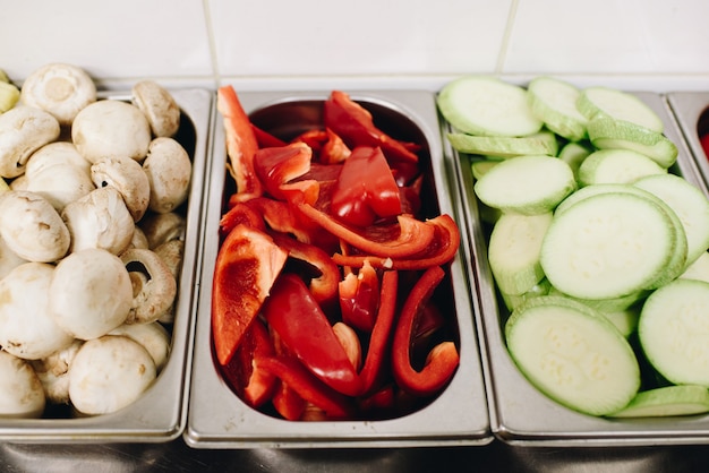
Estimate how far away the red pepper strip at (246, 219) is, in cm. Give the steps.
Edges: (219, 223), (265, 224)
Real size ≈ 2.5 cm
Size in pixels = √((265 - 219)² + (224 - 223)²) = 46 px
Focal length ≈ 730 px
Depth = focal length · real size / size in pixels = 730 · 2.5 / 46 = 39.7 cm
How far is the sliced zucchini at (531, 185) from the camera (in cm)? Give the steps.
Edges: (474, 185), (576, 185)
Real size ≈ 5.8 cm
Size in pixels = 576 - 474 = 102 px
Depth = focal length · real size / size in pixels = 730 · 5.8 / 102 = 41.5 cm
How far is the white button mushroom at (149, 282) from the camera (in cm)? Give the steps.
Edges: (147, 249), (147, 323)
Real size ≈ 3.8 cm
Size in pixels = 323 - 249 = 74 px
Depth = focal length · real size / size in pixels = 730 · 3.8 / 74 = 37.5 cm
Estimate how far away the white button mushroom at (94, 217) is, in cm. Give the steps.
Edges: (64, 220), (134, 220)
Real size ≈ 3.5 cm
Size in pixels = 134 - 64 = 70 px
Depth = focal length · real size / size in pixels = 730 · 3.5 / 70 = 36.5 cm
